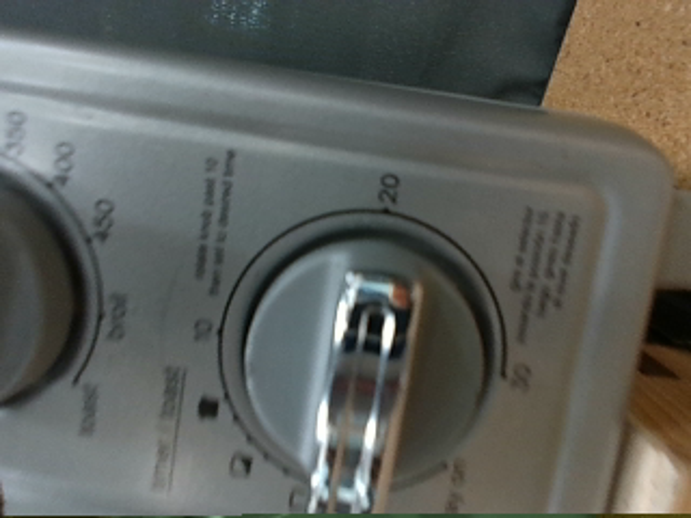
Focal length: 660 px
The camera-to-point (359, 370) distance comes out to 83 millimeters.
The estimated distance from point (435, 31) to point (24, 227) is 296 millimeters.
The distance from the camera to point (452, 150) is 95 millimeters.
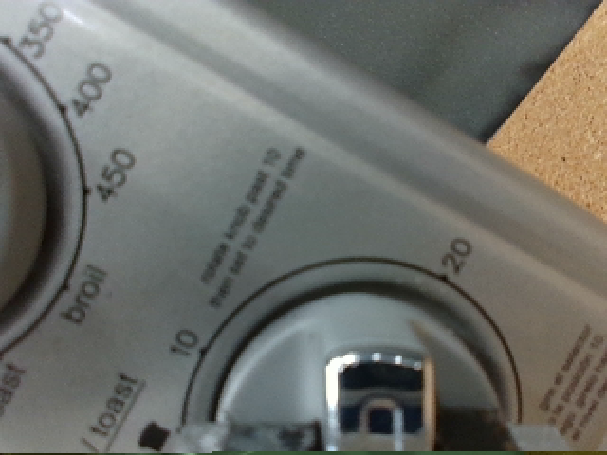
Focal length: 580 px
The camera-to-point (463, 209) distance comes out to 71 millimeters.
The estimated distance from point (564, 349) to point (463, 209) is 23 millimeters.
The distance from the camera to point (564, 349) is 76 millimeters.
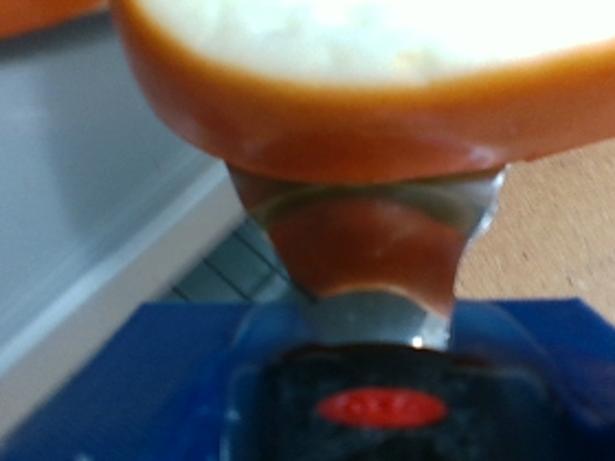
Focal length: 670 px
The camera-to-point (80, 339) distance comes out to 174 millimeters.
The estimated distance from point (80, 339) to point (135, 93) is 69 millimeters.
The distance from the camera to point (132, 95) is 189 millimeters.
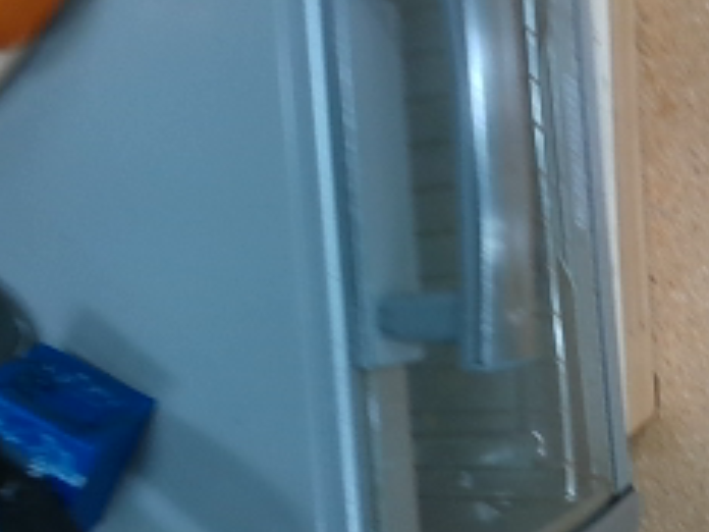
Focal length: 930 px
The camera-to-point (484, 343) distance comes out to 230 millimeters.
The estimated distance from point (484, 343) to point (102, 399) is 119 millimeters.
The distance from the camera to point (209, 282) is 279 millimeters.
